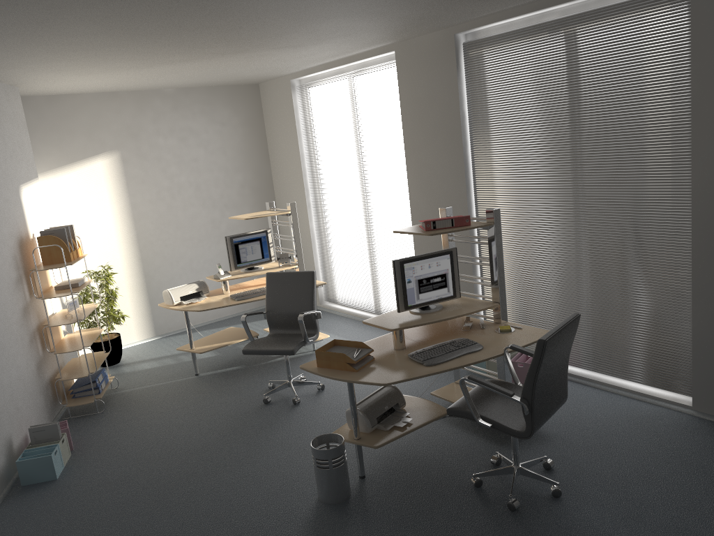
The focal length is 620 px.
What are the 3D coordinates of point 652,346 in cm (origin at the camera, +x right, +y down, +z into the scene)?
(218, 58, 457)

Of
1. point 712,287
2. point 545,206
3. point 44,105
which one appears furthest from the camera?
point 44,105

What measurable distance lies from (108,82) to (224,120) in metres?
1.89

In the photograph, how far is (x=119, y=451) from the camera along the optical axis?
4807 mm

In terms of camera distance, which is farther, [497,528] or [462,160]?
[462,160]

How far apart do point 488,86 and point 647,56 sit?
1400 mm

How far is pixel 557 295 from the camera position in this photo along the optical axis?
16.9 feet

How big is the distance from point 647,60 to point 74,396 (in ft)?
17.9

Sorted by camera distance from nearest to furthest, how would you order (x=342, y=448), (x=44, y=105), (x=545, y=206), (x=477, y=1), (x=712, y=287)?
(x=342, y=448) → (x=712, y=287) → (x=477, y=1) → (x=545, y=206) → (x=44, y=105)

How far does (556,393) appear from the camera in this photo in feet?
11.6

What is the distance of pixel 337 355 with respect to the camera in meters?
3.93

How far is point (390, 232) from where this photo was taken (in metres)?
6.75

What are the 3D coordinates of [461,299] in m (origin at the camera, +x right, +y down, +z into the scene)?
(0.79, 0.24, 4.63)

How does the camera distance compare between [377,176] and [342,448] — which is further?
[377,176]

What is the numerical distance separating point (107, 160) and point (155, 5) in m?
4.20

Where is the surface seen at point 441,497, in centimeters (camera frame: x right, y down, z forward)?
(51, 138, 372)

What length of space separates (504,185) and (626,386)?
6.25 ft

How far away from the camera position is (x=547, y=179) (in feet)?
16.4

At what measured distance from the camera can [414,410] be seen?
4.28m

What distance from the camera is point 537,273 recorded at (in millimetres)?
5267

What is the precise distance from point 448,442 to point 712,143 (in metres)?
2.60

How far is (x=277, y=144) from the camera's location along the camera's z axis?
322 inches

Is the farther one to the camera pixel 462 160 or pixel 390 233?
pixel 390 233
